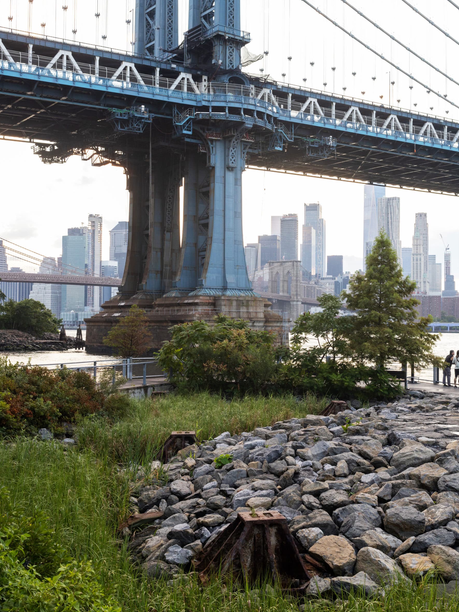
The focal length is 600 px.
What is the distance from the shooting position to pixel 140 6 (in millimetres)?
49701

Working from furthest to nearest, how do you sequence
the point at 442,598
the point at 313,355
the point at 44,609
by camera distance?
1. the point at 313,355
2. the point at 442,598
3. the point at 44,609

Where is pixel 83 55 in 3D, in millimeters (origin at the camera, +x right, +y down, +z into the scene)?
(-10043, -17264, 41710)

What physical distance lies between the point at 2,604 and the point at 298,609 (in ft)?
10.7

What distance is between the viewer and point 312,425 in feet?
44.0

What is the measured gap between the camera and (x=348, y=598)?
576 centimetres

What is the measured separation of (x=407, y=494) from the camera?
8.13 m

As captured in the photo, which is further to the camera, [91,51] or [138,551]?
[91,51]

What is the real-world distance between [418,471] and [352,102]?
167ft

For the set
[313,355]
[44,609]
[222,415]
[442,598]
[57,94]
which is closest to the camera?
[44,609]

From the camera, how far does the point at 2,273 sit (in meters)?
79.1

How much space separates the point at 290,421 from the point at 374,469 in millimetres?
4616

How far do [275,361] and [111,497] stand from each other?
12578 millimetres

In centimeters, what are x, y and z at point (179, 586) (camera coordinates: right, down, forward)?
(-49, 274, 590)

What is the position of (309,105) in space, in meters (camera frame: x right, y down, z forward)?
(7.29, -18.40, 55.35)

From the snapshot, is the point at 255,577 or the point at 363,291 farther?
the point at 363,291

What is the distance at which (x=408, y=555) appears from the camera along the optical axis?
21.2 feet

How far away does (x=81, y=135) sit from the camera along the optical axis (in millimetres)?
48029

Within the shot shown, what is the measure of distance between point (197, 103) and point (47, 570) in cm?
4002

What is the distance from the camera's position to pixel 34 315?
7060cm

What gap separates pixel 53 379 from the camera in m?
14.2

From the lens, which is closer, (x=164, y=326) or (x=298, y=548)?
(x=298, y=548)

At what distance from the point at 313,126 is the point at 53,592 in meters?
49.7
